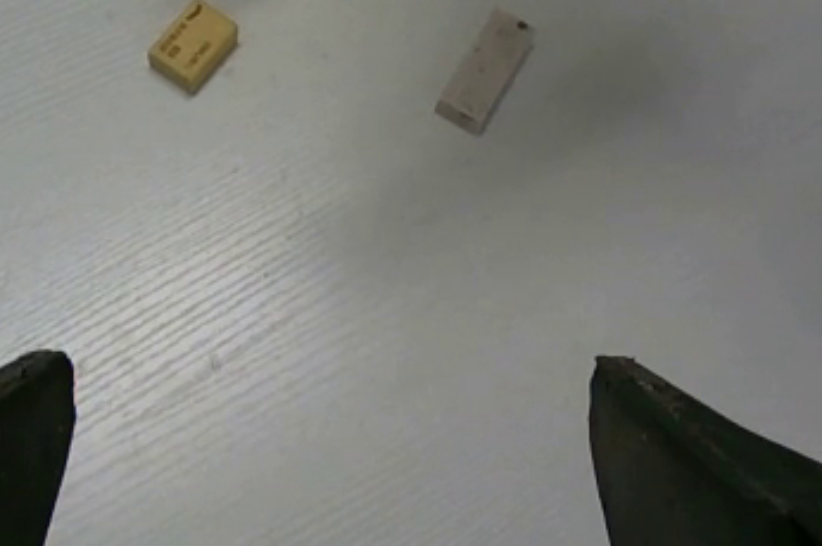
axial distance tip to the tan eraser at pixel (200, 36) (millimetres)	229
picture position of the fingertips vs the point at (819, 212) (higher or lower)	lower
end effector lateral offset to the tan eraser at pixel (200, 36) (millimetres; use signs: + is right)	-60
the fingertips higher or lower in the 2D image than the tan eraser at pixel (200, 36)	lower
